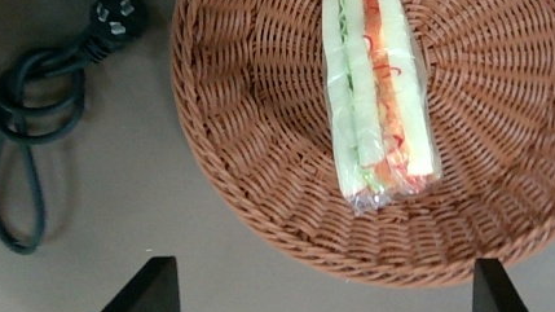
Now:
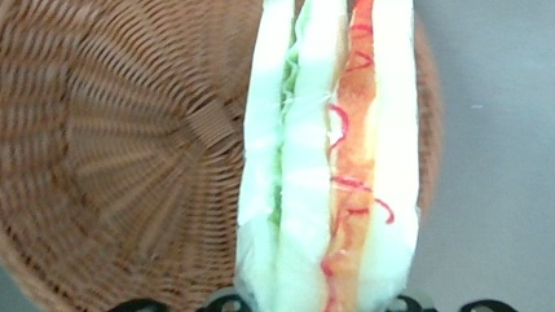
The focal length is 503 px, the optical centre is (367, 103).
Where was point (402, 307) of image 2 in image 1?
on the gripper
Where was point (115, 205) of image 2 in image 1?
[282, 100]
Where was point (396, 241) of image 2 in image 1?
moved
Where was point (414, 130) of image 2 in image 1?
moved
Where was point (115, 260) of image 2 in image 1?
[269, 150]
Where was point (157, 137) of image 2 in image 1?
hidden
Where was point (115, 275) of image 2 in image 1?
[269, 163]
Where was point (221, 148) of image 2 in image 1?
hidden
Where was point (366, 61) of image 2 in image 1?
moved
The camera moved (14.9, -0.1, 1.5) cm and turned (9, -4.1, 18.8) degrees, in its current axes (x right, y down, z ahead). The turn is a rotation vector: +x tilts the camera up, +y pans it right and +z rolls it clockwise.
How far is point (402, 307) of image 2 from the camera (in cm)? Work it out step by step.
Same point in image 1: it moves with the camera, so can't triangulate
Estimated depth: about 11.5 cm
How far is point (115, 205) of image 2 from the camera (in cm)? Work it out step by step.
Same point in image 1: (282, 100)
Lens distortion: small
Corrected for the turn = (282, 100) rotated by (-9, 4.1, -18.8) degrees = (334, 200)
Shift in x = 334 - 115 = 219 px
Pixels from centre = 334 - 367 = -33 px
Depth = (focal length * move right - pixels from centre * move ahead) / shift = (503 * 14.9 - (-33) * 1.5) / 219 = (7494.7 - (-49.5)) / 219 = 7544.2 / 219 = 34.4 cm
